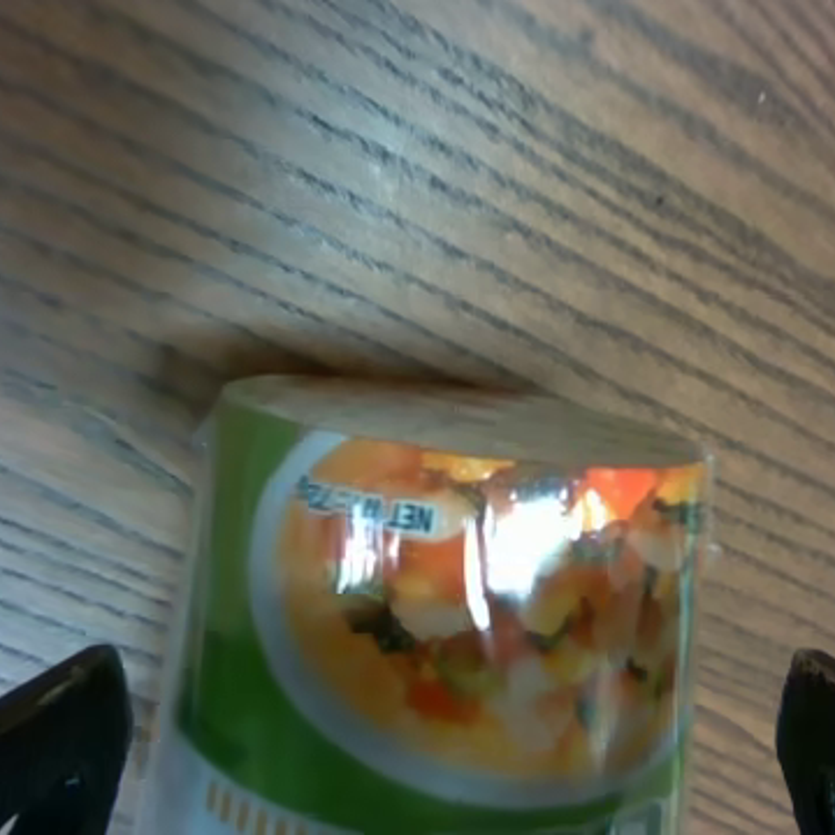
fingertip offset to the can at <427, 676> = Left by 0.2 cm / up by 0.5 cm / back by 0.3 cm
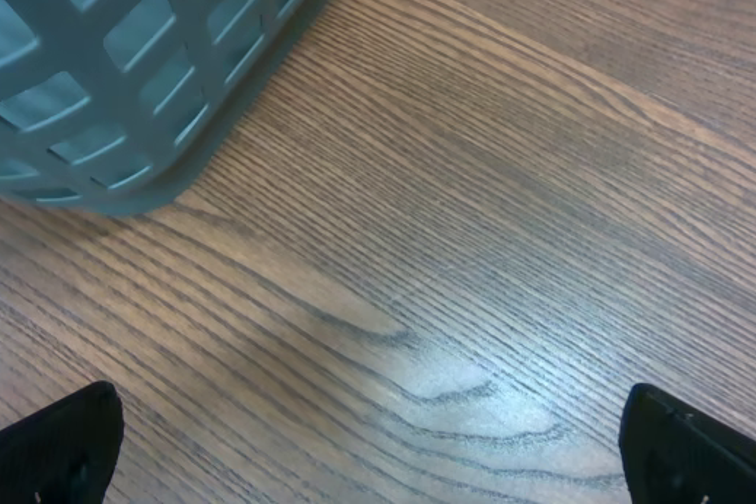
fingertip offset to the basket at <76, 69> = Left by 6.6 cm / up by 6.1 cm / forward by 4.5 cm
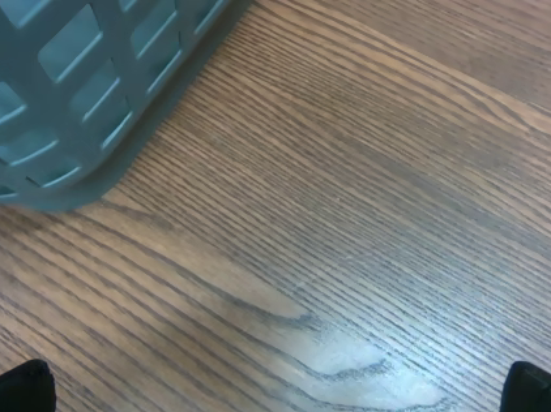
fingertip offset to the basket at <77, 93> = Left by 6.0 cm / up by 5.4 cm / forward by 6.6 cm
